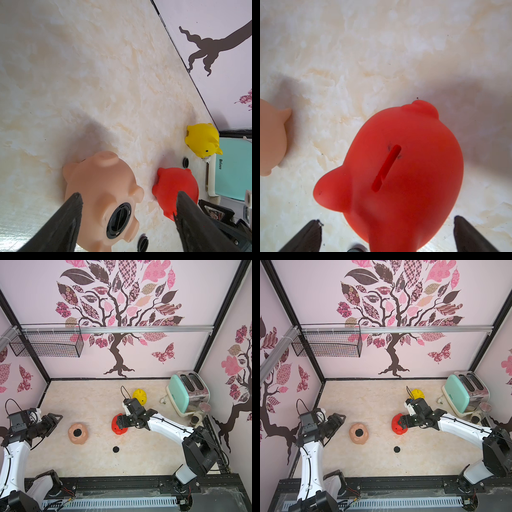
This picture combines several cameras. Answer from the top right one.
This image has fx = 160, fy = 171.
Depth estimate for the red piggy bank at (401, 177), please. [centimeters] No need to be exact. Answer in JSON. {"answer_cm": 10}
how far left right up down to get on the red piggy bank at (401, 177)
[centimeters] No need to be exact. Answer in JSON. Count right and up as positive. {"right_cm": 1, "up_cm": 2}
